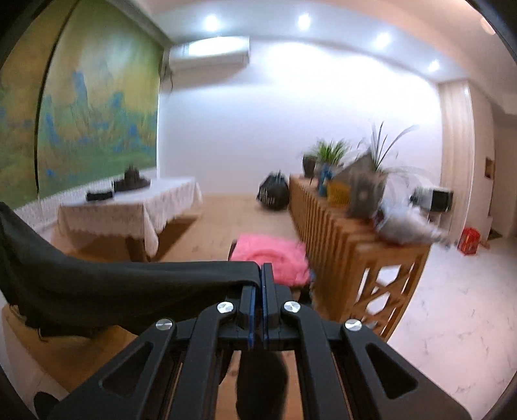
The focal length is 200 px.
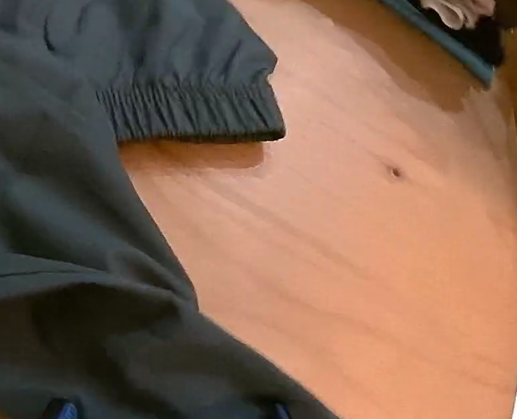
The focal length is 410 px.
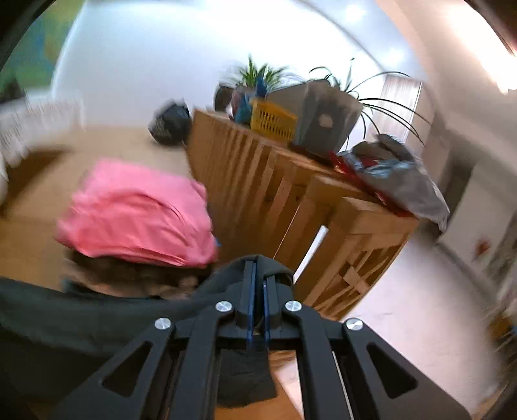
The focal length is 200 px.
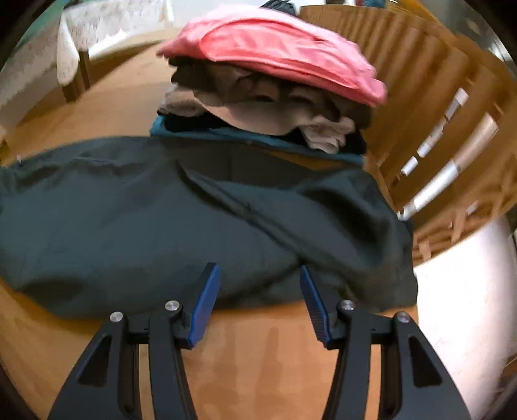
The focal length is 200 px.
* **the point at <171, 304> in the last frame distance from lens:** 74 mm
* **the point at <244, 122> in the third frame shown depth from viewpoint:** 527 mm
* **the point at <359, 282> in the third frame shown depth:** 286 mm
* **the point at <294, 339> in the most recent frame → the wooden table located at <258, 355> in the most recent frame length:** 32 mm
